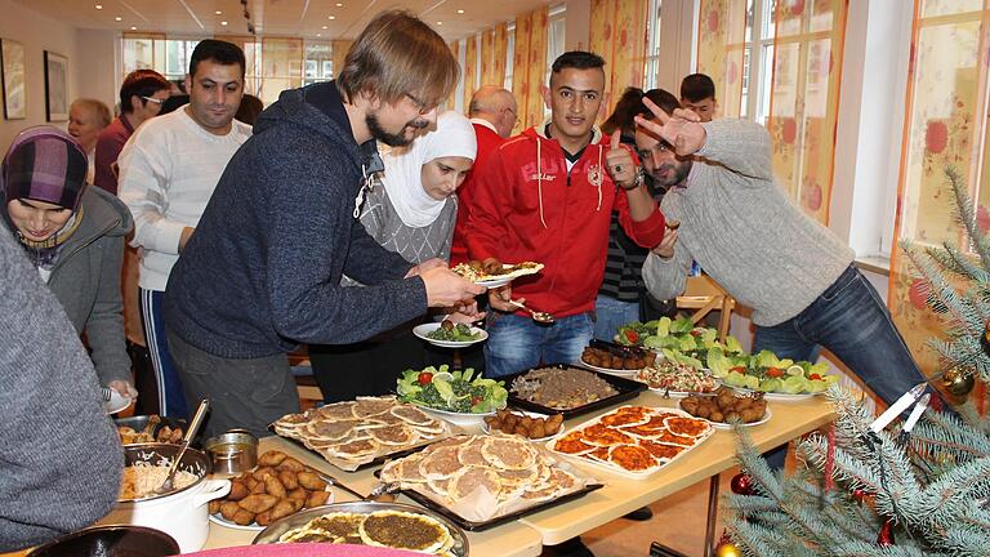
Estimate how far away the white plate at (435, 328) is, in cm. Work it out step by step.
Opposite edges: (412, 330), (486, 339)
True size ≈ 22.6 cm
Size in the image = √((486 − 412)² + (339 − 330)²) = 75 px
Focal length ≈ 890 px
Depth = focal length × true size / size in the image = 890 × 22.6 / 75 = 268.2 cm
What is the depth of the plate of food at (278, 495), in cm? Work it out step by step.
Opposite edges: (211, 518), (323, 474)
True size ≈ 21.7 cm
Size in the image = √((323 − 211)² + (518 − 474)²) = 120 px
Depth = focal length × true size / size in the image = 890 × 21.7 / 120 = 160.9 cm
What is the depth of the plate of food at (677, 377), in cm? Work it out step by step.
Opposite edges: (638, 370), (718, 388)
True size ≈ 23.3 cm
Size in the image = √((718 − 638)² + (388 − 370)²) = 82 px
Depth = focal length × true size / size in the image = 890 × 23.3 / 82 = 252.9 cm
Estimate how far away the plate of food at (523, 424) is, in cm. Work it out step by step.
Opposite edges: (484, 420), (562, 427)
True size ≈ 18.6 cm
Size in the image = √((562 − 484)² + (427 − 420)²) = 78 px
Depth = focal length × true size / size in the image = 890 × 18.6 / 78 = 212.2 cm
